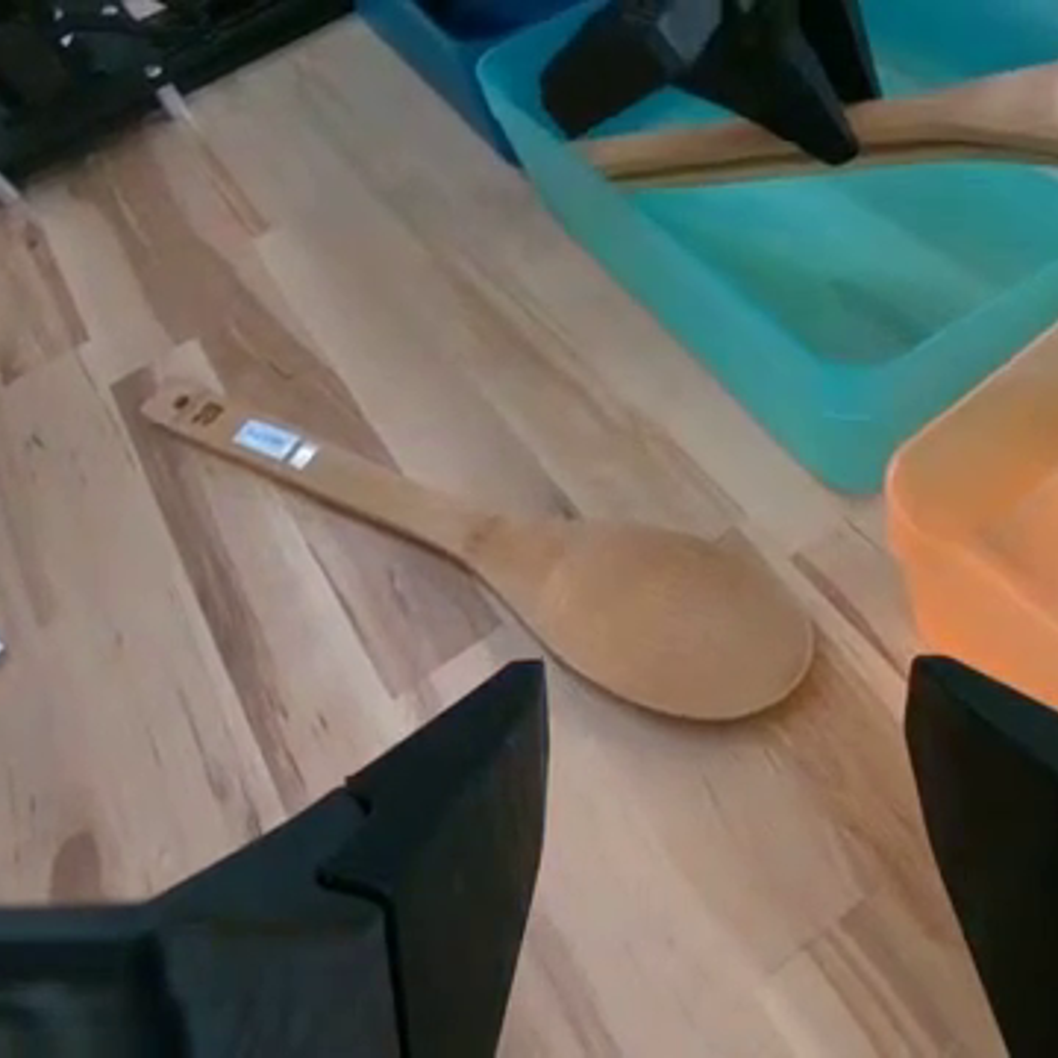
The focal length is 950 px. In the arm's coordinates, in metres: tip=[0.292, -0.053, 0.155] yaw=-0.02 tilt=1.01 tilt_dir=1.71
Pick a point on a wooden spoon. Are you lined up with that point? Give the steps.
Wooden spoon: at (665, 615)
Spot straight below the gripper: (850, 982)
Offset right in the image ~ -0.045 m
Offset up in the image ~ 0.107 m
Image right, in the arm's axes = (cos(yaw), sin(yaw)) = (cos(-0.02), sin(-0.02)) = (1.000, -0.020)
Image up, in the arm's axes = (-sin(yaw), cos(yaw)) = (0.020, 1.000)
Move = offset right * image right + offset up * image up = -0.045 * (1.000, -0.020) + 0.107 * (0.020, 1.000) = (-0.043, 0.108) m
Goal = tip + move = (0.292, -0.053) + (-0.043, 0.108) = (0.249, 0.055) m
Distance to move = sqrt((-0.043)**2 + 0.108**2) = 0.116 m
Lined up (within 0.02 m)? 0.116 >= 0.02, so no
